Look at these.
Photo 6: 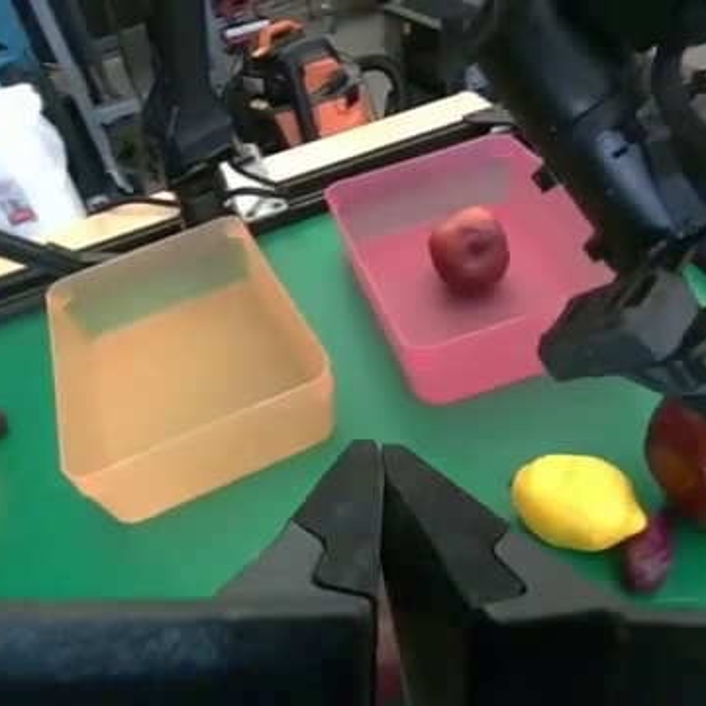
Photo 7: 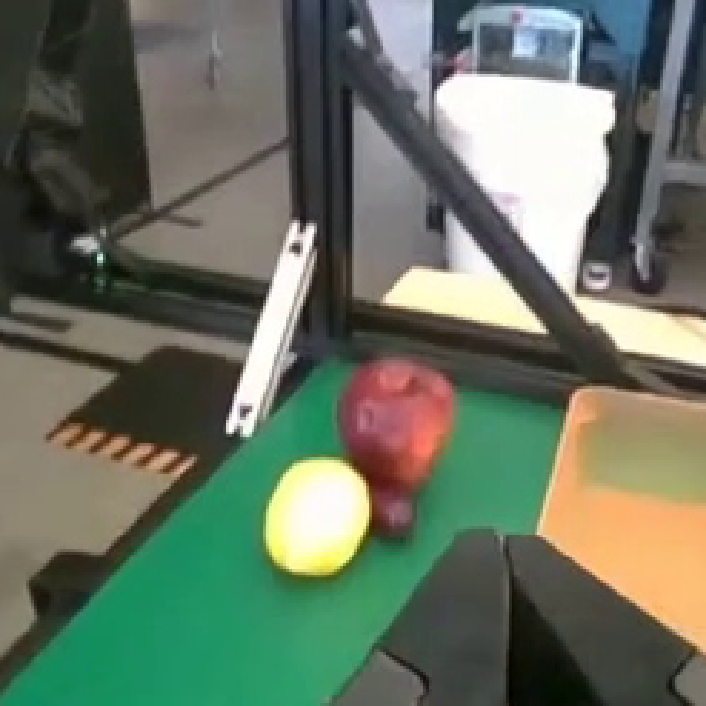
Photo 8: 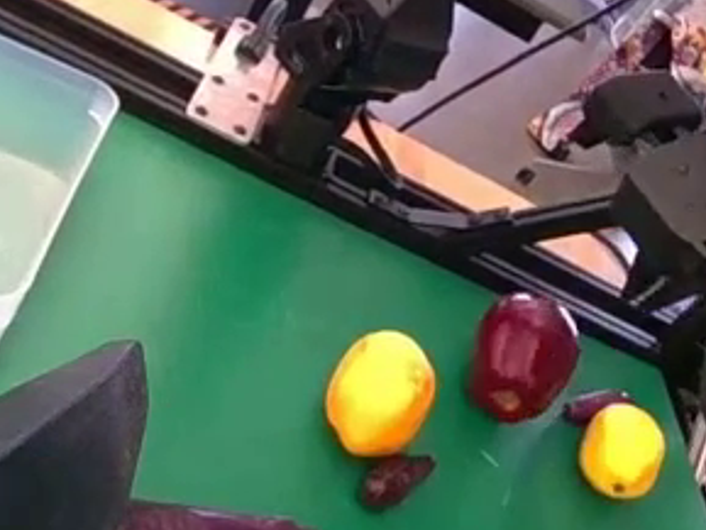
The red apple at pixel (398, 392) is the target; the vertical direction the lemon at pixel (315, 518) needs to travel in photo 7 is up.
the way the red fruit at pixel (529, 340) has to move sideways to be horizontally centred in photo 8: left.
